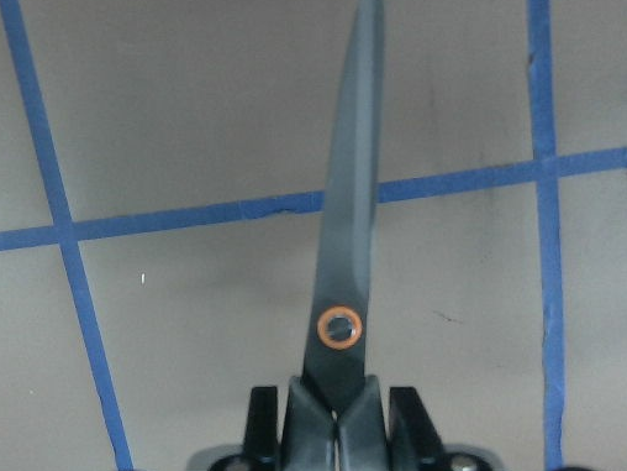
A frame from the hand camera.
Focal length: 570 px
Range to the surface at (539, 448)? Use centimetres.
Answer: ~30.9 centimeters
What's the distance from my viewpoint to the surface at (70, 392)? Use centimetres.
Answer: ~31.1 centimeters
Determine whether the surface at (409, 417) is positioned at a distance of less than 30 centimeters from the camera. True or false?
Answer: True
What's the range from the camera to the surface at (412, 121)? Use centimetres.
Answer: ~27.7 centimeters
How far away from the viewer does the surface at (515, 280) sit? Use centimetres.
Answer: ~29.1 centimeters
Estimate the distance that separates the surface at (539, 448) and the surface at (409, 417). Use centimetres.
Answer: ~21.0 centimeters
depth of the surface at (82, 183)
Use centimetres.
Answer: ~28.9 centimeters
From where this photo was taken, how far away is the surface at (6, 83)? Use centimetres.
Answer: ~28.0 centimeters
